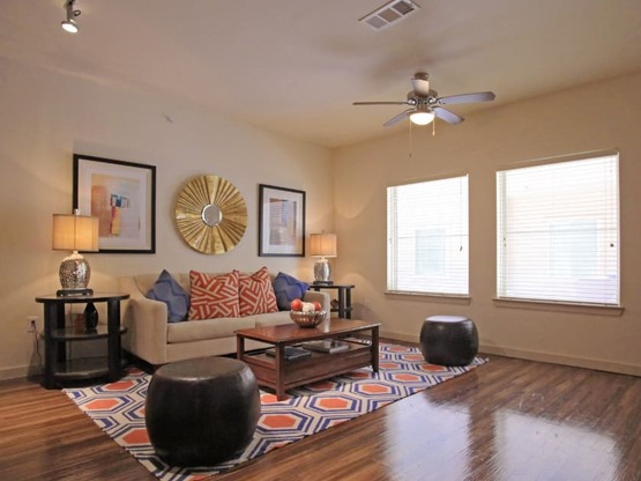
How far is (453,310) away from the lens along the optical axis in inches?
207

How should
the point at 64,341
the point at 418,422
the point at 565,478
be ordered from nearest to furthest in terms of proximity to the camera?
the point at 565,478
the point at 418,422
the point at 64,341

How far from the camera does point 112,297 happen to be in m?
3.81

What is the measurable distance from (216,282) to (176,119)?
6.10 feet

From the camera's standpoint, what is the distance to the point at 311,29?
3363mm

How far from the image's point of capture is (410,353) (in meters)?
4.81

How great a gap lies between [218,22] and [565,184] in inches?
138

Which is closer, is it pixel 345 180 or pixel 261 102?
pixel 261 102

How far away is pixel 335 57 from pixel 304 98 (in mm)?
990

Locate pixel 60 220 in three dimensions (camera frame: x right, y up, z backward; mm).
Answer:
(-2121, 165, -3820)

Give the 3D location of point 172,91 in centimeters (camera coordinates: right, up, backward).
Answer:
(-147, 148, -461)

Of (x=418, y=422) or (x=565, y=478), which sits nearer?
(x=565, y=478)

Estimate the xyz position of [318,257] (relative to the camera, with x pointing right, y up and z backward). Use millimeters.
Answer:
(-27, -233, -6339)

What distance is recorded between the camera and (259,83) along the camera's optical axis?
4.36 m

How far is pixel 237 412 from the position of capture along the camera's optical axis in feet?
7.77

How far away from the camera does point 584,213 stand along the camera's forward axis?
4309mm

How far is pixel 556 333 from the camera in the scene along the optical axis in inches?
173

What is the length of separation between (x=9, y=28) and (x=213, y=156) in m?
2.22

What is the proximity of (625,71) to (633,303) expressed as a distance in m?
2.07

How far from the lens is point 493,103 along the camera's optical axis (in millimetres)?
4789

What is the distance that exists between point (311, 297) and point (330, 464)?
9.20 ft

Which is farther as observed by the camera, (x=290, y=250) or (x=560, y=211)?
(x=290, y=250)

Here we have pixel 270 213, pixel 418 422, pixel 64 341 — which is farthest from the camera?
pixel 270 213
